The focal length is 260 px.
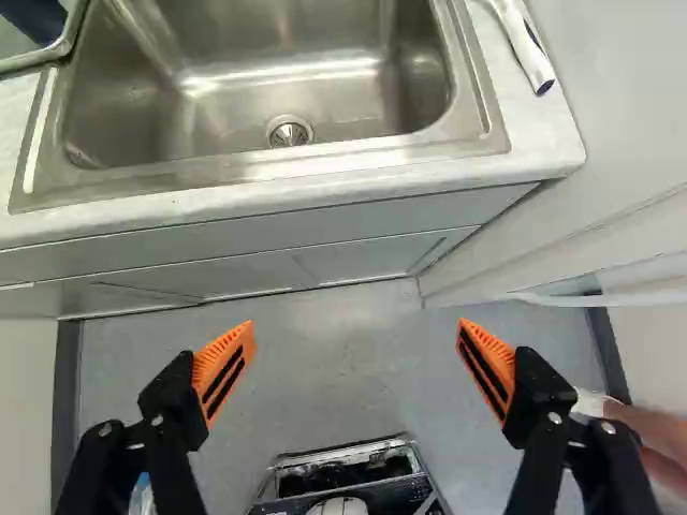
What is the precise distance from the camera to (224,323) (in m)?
1.136

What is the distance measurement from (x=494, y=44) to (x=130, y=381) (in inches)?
62.21

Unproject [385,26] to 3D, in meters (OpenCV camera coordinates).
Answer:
(0.070, -0.514, 0.532)

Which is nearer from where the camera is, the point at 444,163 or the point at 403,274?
the point at 444,163

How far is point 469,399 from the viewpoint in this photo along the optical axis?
1.076 meters

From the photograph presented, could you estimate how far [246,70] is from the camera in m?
0.570

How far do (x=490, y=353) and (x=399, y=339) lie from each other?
1.033 metres

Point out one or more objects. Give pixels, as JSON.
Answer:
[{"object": "tray", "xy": [54, 49]}]

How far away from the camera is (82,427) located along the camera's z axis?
1.042 meters

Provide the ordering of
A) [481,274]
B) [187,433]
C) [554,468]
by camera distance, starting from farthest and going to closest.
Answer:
[481,274] → [187,433] → [554,468]

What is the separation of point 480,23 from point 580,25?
12.4 cm

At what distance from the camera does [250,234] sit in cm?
39.0

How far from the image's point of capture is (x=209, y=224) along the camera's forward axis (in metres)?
0.333

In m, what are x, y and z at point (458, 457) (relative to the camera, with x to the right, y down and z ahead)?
(0.431, 0.768, 1.033)

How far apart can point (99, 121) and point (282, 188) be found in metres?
0.329

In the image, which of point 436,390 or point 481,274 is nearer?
point 481,274

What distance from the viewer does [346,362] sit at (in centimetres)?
110.8

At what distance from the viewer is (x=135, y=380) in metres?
1.085
